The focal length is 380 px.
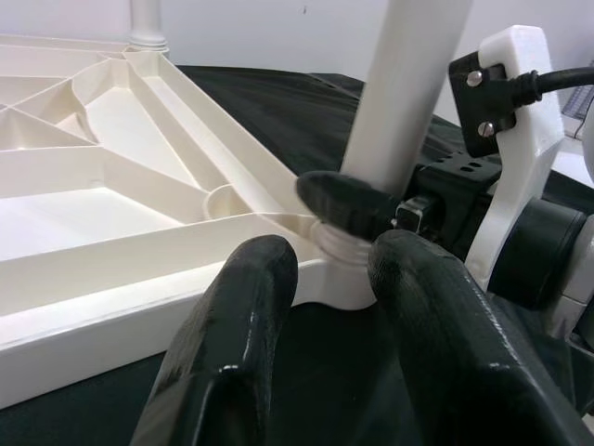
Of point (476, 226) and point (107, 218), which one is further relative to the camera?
point (107, 218)

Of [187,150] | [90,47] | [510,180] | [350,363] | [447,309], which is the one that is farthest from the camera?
[90,47]

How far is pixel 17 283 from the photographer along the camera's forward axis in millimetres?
135

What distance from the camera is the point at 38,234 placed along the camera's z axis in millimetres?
198

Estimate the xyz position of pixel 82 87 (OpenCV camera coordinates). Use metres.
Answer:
(-0.201, -0.125, 0.350)

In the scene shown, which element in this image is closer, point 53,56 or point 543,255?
point 543,255

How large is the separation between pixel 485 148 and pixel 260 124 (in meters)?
0.32

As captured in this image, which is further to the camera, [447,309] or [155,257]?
[155,257]

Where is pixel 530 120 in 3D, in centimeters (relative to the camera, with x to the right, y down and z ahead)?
(7.8, -3.5, 12.9)

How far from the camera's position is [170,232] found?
165 mm

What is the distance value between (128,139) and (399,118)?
230 millimetres

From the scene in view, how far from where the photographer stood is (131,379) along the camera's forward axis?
15.2 cm

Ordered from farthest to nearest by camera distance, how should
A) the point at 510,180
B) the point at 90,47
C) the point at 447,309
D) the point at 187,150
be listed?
the point at 90,47 → the point at 187,150 → the point at 510,180 → the point at 447,309

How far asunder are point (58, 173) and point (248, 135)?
0.407 feet

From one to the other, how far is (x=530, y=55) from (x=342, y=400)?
0.513ft

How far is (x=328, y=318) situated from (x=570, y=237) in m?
0.12

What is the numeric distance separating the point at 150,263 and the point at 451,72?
0.471ft

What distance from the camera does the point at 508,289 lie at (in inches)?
5.95

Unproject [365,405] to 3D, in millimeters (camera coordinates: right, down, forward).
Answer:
(30, 83, 172)

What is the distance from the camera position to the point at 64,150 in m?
0.22

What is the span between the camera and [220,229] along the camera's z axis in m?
0.18

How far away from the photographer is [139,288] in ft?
0.52

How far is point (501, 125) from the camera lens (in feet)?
0.43
